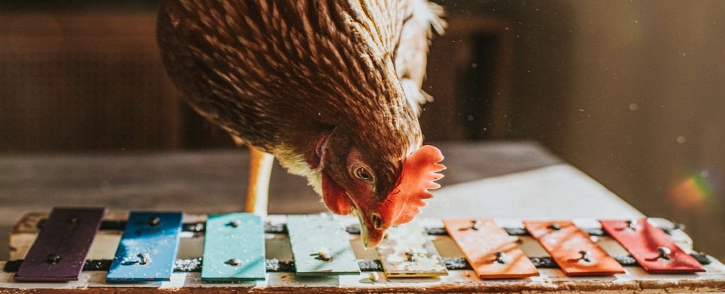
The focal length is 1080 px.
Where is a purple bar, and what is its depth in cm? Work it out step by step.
Position in the image: (61, 245)
Opposite edges: (29, 281), (95, 208)
Apparent size = √((95 − 29)² + (281 − 208)²) = 98 px
True size ≈ 5.0 cm
Depth = focal length × true size ÷ apparent size = 1080 × 5.0 ÷ 98 = 55.1 cm
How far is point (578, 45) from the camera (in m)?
0.59
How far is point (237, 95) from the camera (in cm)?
54.4
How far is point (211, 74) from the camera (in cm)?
55.1
